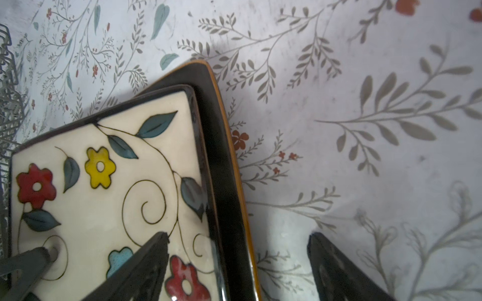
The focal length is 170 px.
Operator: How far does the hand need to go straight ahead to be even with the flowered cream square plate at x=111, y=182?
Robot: Estimated 4.7 cm.
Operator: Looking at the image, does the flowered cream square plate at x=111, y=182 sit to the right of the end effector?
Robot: No.
